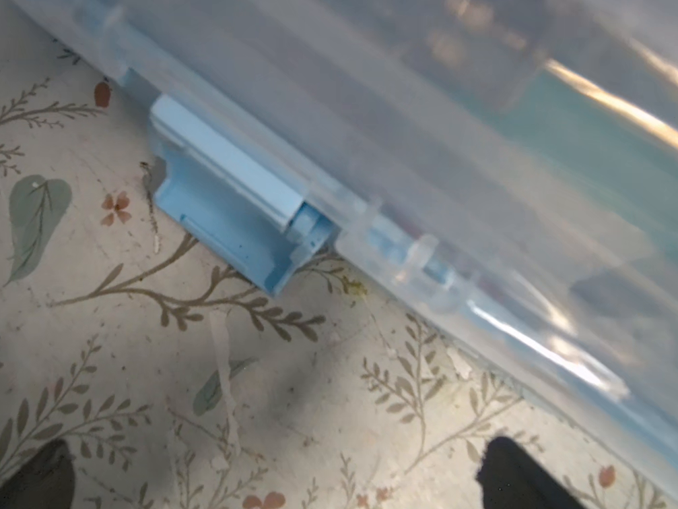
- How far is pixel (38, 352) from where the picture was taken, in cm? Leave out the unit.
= 13.7
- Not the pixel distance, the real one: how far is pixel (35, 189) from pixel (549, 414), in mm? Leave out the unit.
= 184
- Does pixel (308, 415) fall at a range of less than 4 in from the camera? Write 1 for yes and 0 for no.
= 0
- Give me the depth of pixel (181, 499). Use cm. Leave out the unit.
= 14.3
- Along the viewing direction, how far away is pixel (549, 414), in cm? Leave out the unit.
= 16.6
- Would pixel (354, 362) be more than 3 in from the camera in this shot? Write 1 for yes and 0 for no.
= 1
